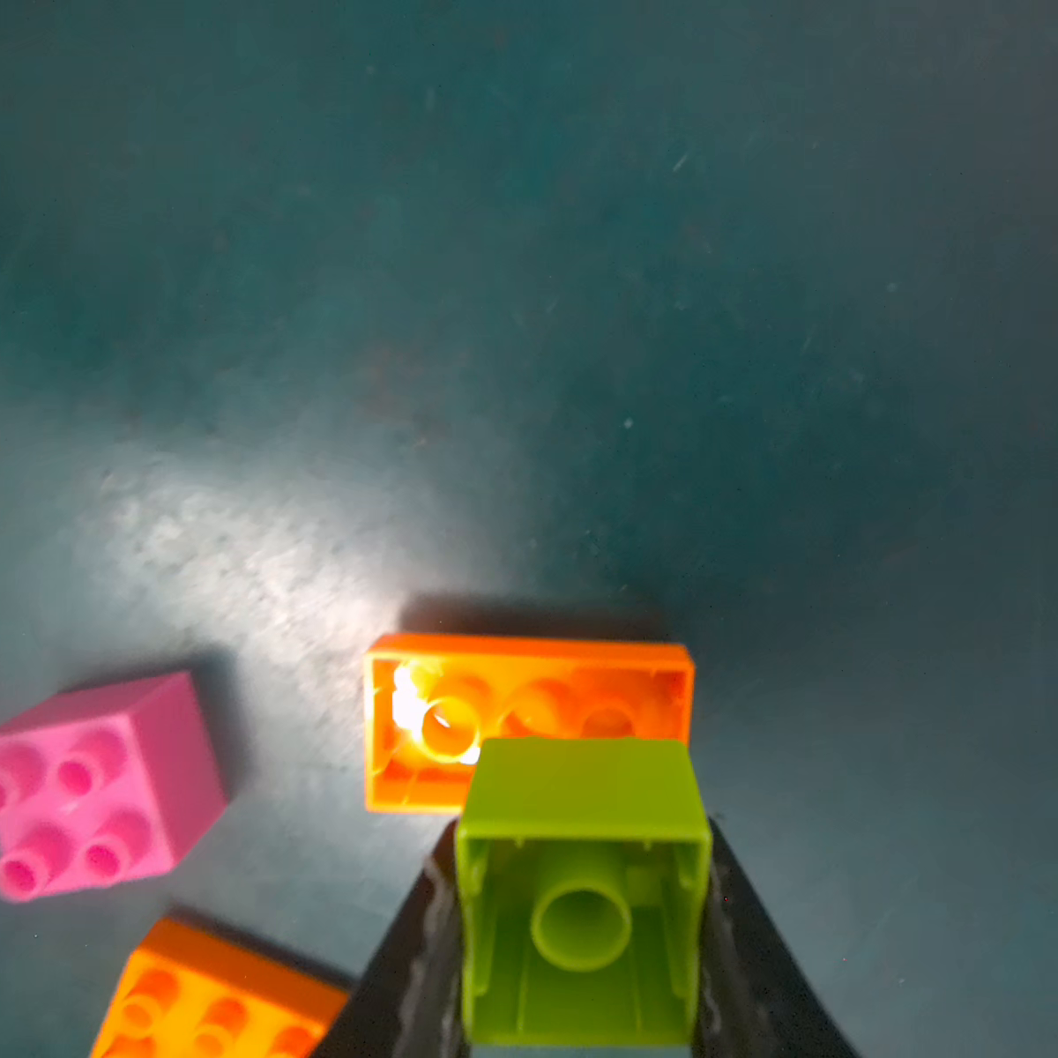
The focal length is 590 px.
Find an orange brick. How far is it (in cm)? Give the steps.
Location: (529, 696)
Edges: (367, 721), (690, 730)
Size in the image = sqrt((690 - 367)^2 + (730 - 721)^2) = 323 px
Actual size: about 6.3 cm
Distance = focal length * actual size / size in the image = 590 * 6.3 / 323 = 11.5 cm
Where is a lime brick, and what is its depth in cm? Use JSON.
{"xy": [583, 787], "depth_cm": 8.1}
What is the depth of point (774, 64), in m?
0.117
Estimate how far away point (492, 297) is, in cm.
12.2
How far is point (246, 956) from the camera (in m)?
0.140
